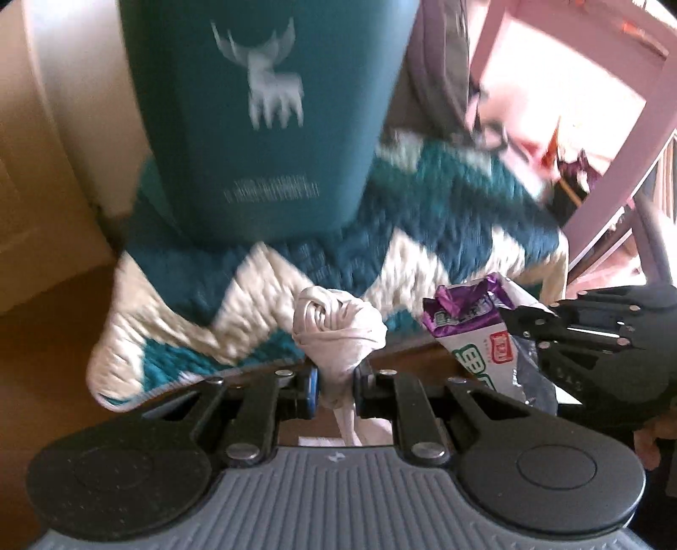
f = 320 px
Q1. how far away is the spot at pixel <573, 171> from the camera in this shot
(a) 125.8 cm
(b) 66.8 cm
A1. (b) 66.8 cm

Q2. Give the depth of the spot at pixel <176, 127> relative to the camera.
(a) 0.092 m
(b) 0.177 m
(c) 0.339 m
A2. (b) 0.177 m

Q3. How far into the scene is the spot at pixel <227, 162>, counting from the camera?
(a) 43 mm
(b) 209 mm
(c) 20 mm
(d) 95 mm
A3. (b) 209 mm

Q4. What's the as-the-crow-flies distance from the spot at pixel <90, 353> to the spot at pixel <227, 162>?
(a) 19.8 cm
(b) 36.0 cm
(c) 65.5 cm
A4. (c) 65.5 cm

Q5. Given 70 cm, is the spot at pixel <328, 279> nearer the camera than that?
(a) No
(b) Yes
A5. (b) Yes

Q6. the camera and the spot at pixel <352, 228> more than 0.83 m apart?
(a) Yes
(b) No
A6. (b) No

